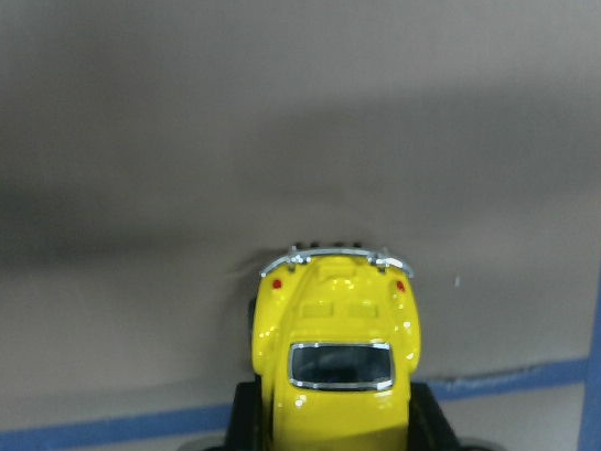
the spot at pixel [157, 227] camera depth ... 15.0 centimeters.
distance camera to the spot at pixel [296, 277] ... 13.7 centimeters.
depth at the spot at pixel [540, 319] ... 17.2 centimeters.
